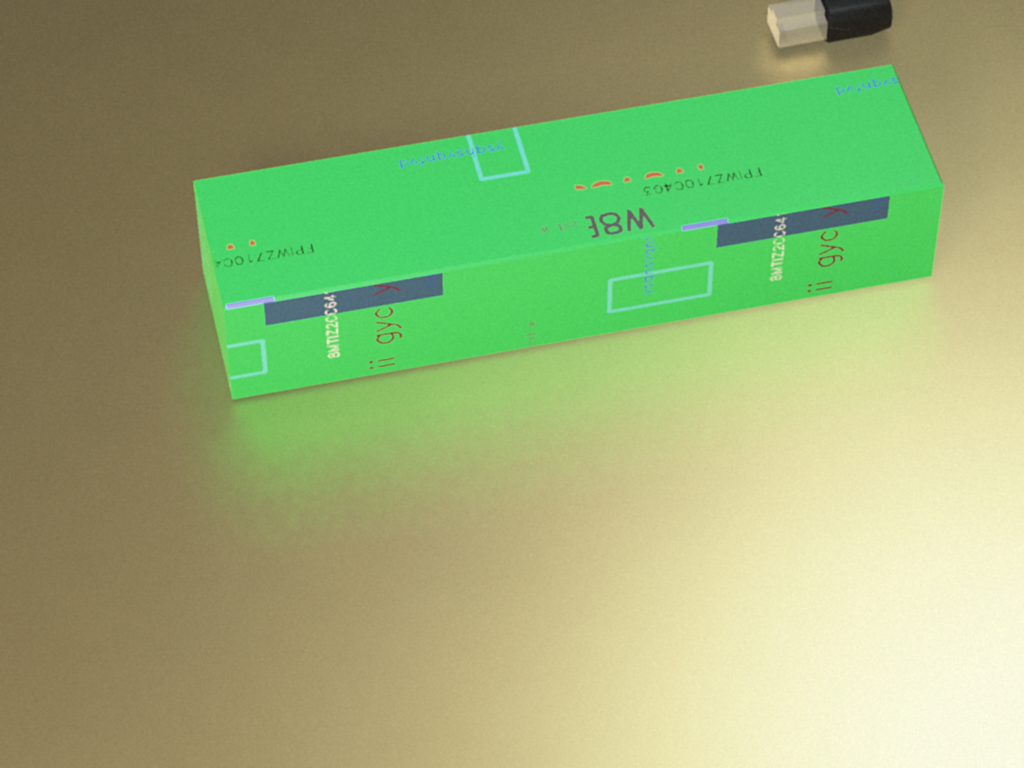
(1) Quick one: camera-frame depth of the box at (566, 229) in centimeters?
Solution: 92 centimetres
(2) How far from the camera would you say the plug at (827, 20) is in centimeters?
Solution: 101 centimetres
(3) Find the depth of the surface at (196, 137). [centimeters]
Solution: 99 centimetres
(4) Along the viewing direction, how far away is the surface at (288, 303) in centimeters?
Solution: 90 centimetres
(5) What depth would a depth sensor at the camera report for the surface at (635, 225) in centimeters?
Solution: 92 centimetres
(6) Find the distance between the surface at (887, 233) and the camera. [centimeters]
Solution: 94 centimetres
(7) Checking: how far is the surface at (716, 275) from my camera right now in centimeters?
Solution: 94 centimetres
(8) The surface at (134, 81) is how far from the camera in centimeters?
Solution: 101 centimetres
